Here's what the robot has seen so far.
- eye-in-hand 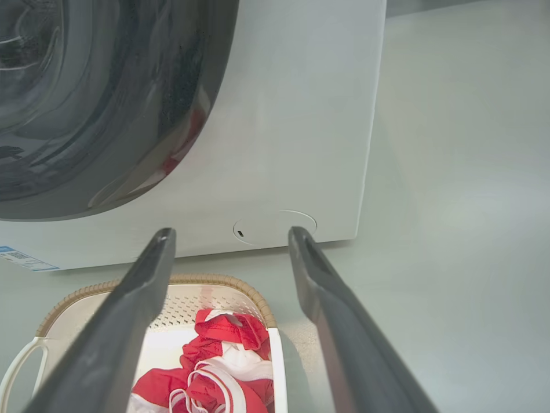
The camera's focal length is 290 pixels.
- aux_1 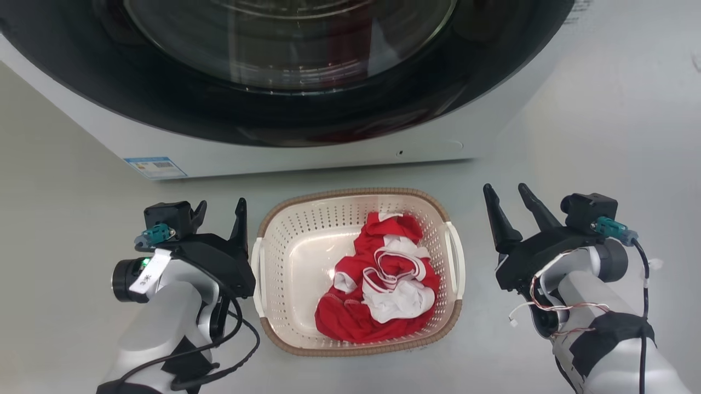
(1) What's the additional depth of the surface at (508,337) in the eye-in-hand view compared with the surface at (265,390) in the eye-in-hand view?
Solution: 6.9 cm behind.
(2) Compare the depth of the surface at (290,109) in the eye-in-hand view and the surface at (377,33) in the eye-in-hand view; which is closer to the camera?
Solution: Going with the surface at (377,33) in the eye-in-hand view.
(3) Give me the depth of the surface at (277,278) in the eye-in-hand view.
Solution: 45.0 cm or so.
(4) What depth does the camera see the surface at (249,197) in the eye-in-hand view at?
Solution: It's about 32.7 cm away.
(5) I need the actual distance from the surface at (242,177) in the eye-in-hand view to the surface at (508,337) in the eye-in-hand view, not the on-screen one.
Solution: Roughly 36.5 cm in a straight line.
